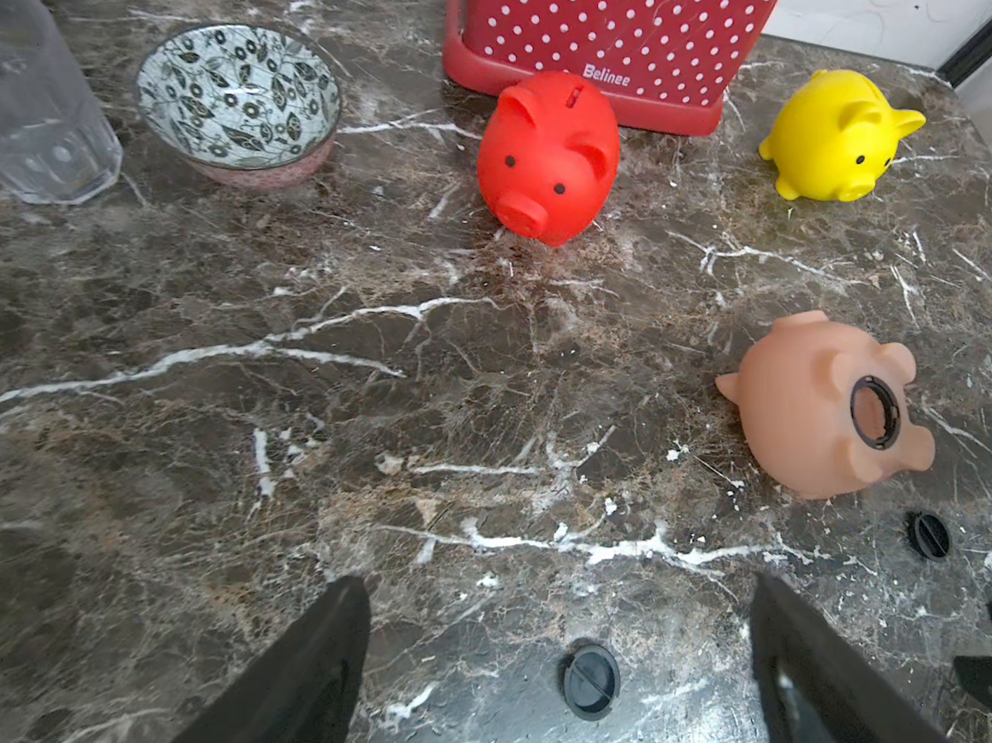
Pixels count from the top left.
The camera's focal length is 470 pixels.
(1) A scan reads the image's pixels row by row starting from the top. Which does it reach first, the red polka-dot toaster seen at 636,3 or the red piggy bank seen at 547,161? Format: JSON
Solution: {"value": "the red polka-dot toaster"}
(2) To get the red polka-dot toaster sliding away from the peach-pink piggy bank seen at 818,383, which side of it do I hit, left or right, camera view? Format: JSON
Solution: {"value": "right"}
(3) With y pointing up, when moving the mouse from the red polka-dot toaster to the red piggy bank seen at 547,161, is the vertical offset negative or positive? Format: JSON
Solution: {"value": "negative"}
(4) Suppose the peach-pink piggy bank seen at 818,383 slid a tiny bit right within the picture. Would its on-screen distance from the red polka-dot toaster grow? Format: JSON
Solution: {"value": "yes"}
